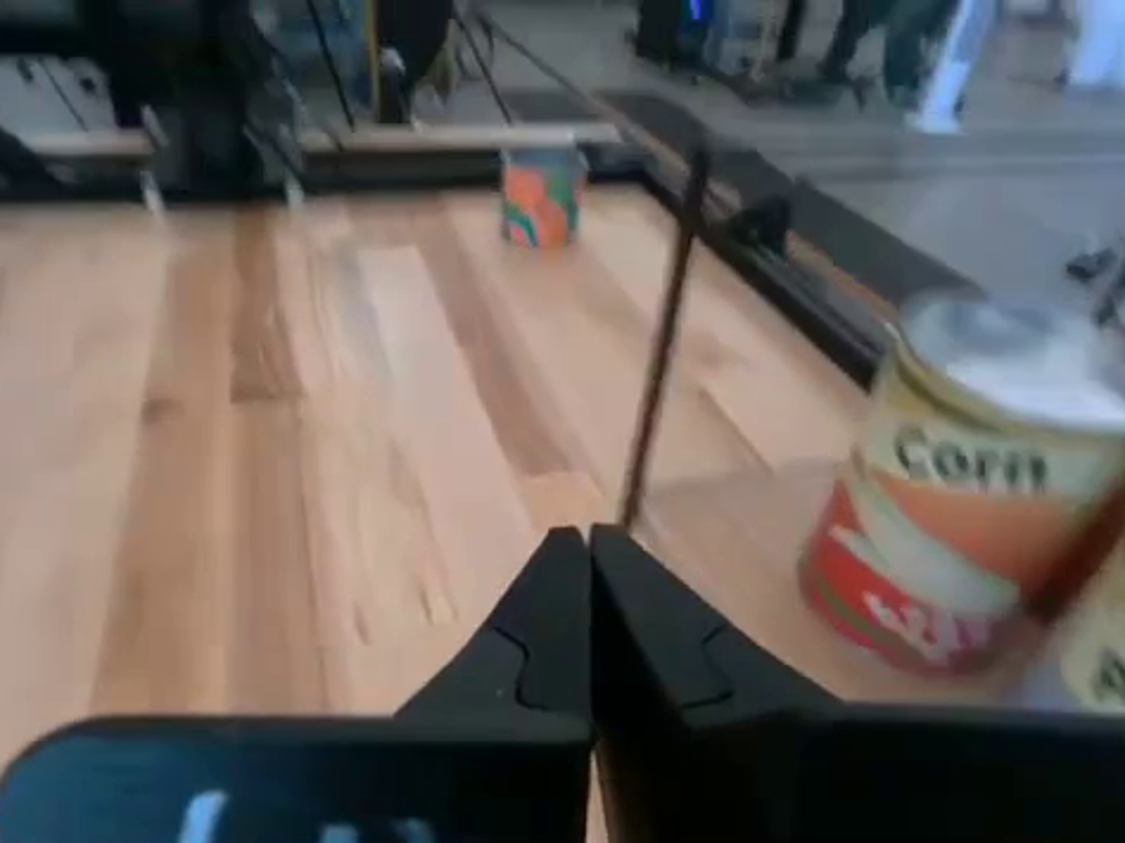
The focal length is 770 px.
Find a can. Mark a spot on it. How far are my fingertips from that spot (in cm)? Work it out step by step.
Where the fingertips would meet: pixel (577, 567), depth ≈ 10.9 cm
Can: pixel (1021, 407), depth ≈ 18.6 cm
Forward = object depth - fingertip depth = 18.6 - 10.9 = 7.7 cm
Right of the fingertips ≈ 11.6 cm
Down from the fingertips ≈ -2.6 cm
Total distance = √(forward² + right² + down²) = √(7.7² + 11.6² + (-2.6)²) = 14.2 cm
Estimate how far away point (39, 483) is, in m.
0.34
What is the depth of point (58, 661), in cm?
27.0
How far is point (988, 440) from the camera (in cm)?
19.2
